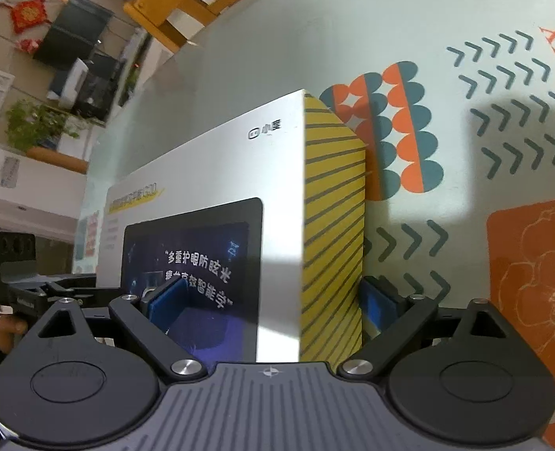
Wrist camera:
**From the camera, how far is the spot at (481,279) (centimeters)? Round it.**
12 cm

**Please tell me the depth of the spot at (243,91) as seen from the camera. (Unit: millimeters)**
261 mm

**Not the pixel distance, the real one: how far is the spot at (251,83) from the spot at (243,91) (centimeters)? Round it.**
1 cm

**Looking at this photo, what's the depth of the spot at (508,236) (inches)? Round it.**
4 in

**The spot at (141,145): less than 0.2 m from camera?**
no

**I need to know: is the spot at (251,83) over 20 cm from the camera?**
yes

